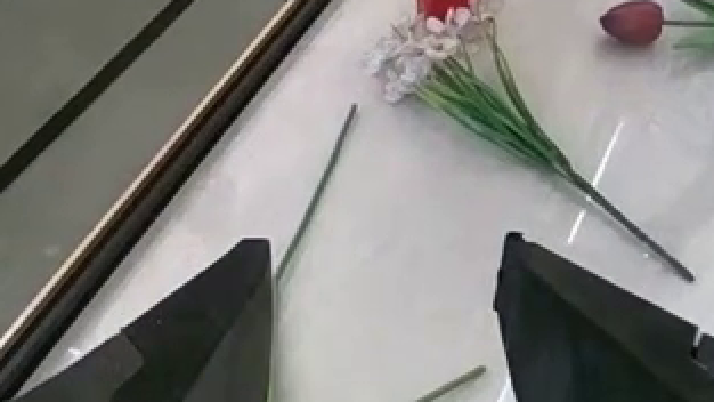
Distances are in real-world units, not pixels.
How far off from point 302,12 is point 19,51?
5.710 ft

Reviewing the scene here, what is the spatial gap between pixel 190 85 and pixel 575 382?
6.267ft

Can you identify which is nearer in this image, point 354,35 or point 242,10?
point 354,35

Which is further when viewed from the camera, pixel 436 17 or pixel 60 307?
pixel 436 17

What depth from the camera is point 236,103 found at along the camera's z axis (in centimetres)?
60.1

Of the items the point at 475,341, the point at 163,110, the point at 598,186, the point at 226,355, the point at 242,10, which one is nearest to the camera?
the point at 226,355

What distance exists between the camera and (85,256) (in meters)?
0.517

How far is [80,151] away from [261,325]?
1.845 meters

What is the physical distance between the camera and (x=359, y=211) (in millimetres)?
526

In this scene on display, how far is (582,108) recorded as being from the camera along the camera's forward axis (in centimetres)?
56.0

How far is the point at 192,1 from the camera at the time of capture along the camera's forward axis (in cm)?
213.0

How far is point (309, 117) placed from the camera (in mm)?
590

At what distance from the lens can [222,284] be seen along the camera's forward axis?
8.9cm

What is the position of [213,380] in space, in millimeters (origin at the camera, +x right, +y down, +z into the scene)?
(-14, 17, 71)

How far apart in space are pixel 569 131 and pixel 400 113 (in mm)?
127

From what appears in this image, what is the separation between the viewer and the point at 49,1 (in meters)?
2.238

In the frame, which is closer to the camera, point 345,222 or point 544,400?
point 544,400

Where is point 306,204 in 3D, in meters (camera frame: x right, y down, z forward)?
(-0.037, 0.002, 0.536)

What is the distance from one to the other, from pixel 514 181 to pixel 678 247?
113 millimetres

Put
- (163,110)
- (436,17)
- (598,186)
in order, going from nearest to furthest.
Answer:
(598,186) < (436,17) < (163,110)

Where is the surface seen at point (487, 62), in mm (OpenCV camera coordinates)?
(105, -113, 599)

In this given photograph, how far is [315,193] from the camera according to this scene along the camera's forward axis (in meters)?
0.540

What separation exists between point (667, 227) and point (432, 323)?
166mm
